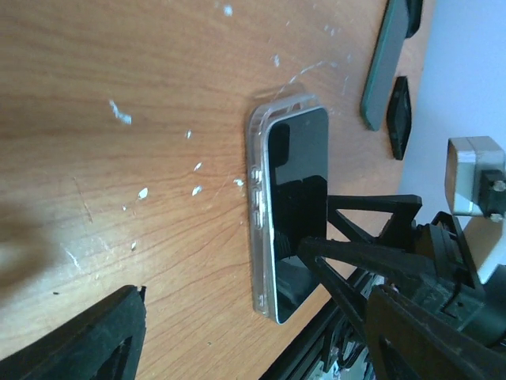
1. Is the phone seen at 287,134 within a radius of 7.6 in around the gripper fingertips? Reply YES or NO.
YES
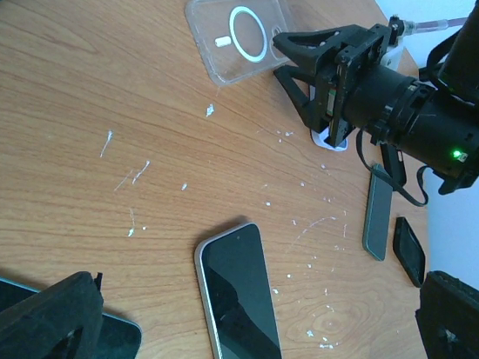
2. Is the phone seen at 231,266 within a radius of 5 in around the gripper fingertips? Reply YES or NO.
NO
